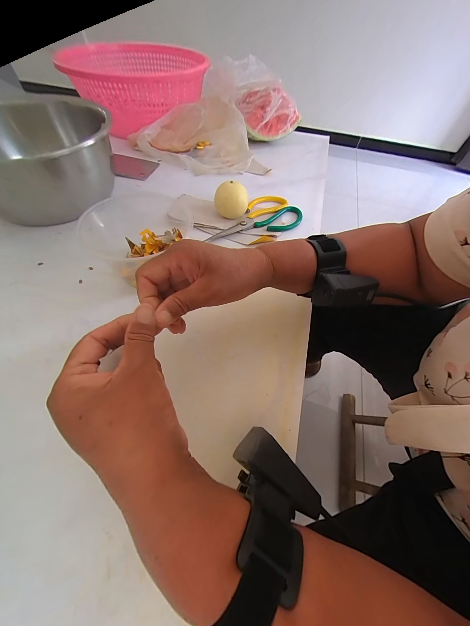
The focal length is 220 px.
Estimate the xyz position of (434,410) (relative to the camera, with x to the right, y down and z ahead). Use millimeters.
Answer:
(177, 86, 197)

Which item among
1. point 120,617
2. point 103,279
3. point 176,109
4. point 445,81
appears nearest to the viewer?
point 120,617

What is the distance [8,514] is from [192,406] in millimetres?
171

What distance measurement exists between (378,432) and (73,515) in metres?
0.729

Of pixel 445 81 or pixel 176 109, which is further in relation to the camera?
pixel 445 81

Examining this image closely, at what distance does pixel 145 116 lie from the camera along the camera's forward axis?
1.623ft

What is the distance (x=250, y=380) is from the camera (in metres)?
0.265

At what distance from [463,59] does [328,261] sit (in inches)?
65.25

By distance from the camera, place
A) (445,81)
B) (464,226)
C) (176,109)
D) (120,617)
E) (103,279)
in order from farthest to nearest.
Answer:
1. (445,81)
2. (176,109)
3. (103,279)
4. (464,226)
5. (120,617)

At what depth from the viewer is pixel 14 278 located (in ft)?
1.074

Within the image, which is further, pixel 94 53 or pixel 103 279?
pixel 94 53

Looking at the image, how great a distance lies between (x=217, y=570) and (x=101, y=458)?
0.267 ft

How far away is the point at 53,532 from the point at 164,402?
0.544 feet

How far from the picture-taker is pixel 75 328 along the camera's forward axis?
290mm

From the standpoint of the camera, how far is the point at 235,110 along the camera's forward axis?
472 mm

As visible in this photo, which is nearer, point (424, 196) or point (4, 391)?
point (4, 391)

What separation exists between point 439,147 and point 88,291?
191.9 centimetres

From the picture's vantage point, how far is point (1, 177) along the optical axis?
297 millimetres

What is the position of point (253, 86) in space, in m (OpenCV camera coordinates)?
(0.041, -0.514, 0.505)

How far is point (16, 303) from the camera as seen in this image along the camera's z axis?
0.306m

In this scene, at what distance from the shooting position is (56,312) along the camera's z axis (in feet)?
0.995

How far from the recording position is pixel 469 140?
49.14 inches

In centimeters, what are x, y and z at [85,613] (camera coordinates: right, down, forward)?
(-10.8, 21.8, 16.1)
